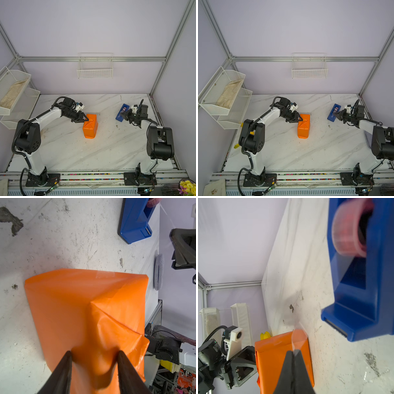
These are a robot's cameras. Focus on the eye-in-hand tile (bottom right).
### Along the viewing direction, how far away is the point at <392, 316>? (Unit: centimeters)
The camera is 10.4 cm from the point at <392, 316>.

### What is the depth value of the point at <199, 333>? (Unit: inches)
About 26.2 in.

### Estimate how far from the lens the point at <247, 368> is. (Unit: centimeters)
Close to 32.2 cm.

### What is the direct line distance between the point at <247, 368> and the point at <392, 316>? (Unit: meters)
Around 0.365 m, point to point.

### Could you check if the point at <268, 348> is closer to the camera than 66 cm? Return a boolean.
True

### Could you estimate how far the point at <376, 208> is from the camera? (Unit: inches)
Close to 2.7 in.

